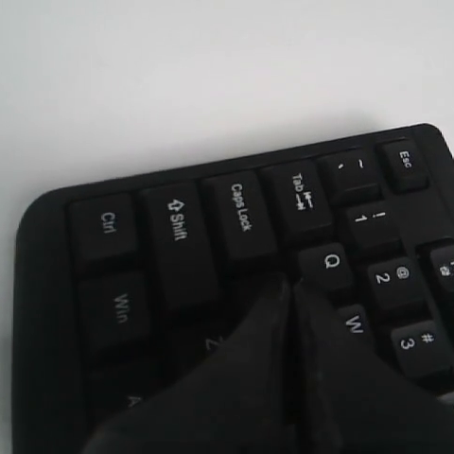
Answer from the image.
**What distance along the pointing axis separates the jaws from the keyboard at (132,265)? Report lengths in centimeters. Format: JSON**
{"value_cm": 1.6}

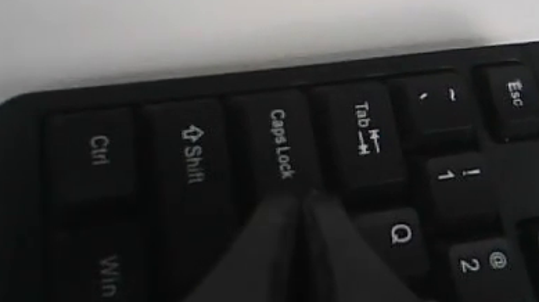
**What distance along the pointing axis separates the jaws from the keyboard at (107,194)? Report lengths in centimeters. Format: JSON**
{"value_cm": 2.0}

